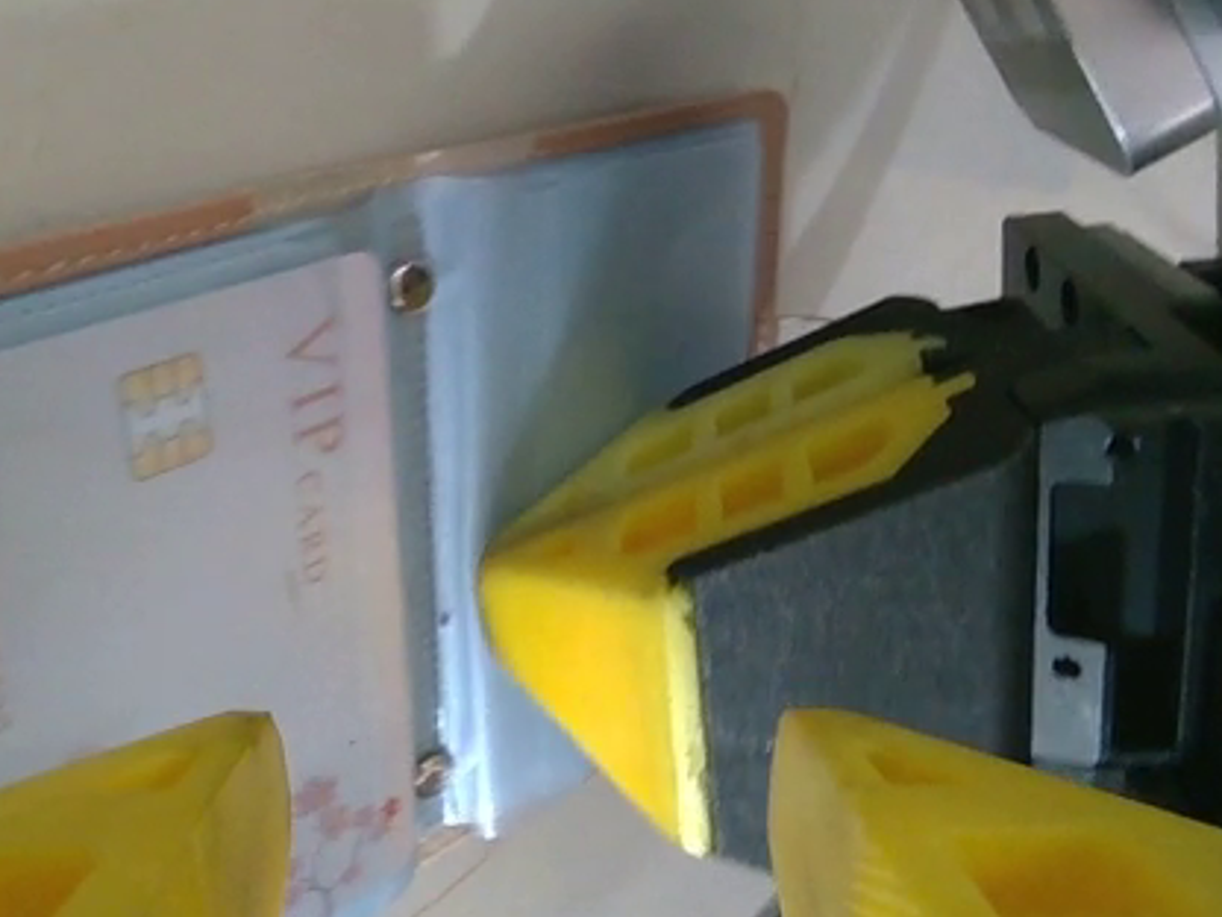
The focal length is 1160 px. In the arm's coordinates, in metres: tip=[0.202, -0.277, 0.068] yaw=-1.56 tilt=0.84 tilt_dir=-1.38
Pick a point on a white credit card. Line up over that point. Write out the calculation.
White credit card: pixel (130, 521)
Where the gripper would land: (200, 576)
Offset right in the image ~ -0.007 m
Offset up in the image ~ 0.009 m
Image right, in the arm's axes = (cos(yaw), sin(yaw)) = (cos(-1.56), sin(-1.56)) = (0.011, -1.000)
Image up, in the arm's axes = (-sin(yaw), cos(yaw)) = (1.000, 0.011)
Move = offset right * image right + offset up * image up = -0.007 * (0.011, -1.000) + 0.009 * (1.000, 0.011) = (0.009, 0.007) m
Target = tip + move = (0.202, -0.277) + (0.009, 0.007) = (0.211, -0.270) m
Length of the move = sqrt(0.009**2 + 0.007**2) = 0.011 m
Lined up before the move (within 0.02 m)? 0.011 < 0.02, so yes
